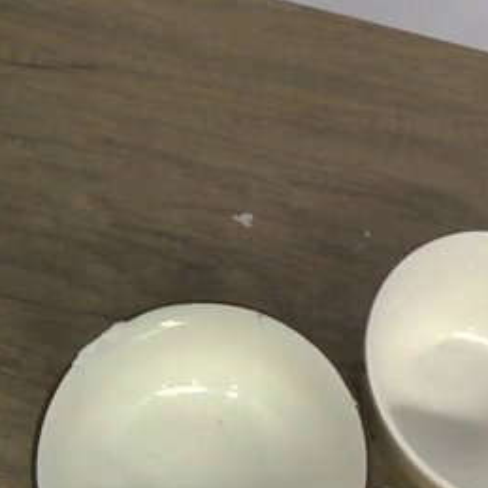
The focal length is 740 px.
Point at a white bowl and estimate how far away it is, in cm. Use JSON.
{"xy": [200, 460], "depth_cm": 27.6}
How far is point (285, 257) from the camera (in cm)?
36.8
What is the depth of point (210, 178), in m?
0.383
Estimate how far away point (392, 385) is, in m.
0.327
